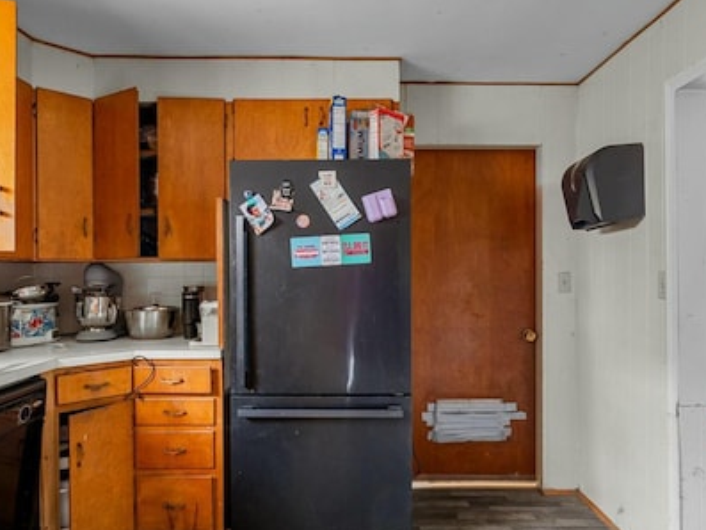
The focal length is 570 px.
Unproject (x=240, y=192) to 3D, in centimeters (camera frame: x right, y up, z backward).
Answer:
(-48, 31, -244)

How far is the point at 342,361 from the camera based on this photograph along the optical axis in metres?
2.43

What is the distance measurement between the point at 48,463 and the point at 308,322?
114 centimetres

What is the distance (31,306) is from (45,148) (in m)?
0.73

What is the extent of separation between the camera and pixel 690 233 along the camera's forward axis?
7.09 feet

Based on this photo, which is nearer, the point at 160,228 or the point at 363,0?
the point at 363,0

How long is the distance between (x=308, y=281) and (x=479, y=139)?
4.77ft

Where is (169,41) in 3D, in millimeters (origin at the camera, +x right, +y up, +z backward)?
(-865, 1055, -2713)

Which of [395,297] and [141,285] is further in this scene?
[141,285]

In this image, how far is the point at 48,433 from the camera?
7.32 ft

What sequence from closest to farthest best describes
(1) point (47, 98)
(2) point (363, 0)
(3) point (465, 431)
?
(2) point (363, 0)
(1) point (47, 98)
(3) point (465, 431)

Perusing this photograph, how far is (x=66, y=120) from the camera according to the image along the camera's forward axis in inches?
109

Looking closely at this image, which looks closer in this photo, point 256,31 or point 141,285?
point 256,31

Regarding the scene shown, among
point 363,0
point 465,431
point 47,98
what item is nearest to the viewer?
point 363,0

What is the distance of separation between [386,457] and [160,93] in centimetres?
208

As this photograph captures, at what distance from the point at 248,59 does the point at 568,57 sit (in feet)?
5.28

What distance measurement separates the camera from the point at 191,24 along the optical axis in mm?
2518

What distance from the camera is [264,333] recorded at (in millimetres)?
2435

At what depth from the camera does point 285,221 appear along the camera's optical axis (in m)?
2.43

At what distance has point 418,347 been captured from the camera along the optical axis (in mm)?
3363

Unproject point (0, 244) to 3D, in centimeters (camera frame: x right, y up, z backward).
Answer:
(-118, 7, -193)

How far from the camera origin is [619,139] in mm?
2671

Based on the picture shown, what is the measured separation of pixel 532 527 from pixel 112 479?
1.96 m
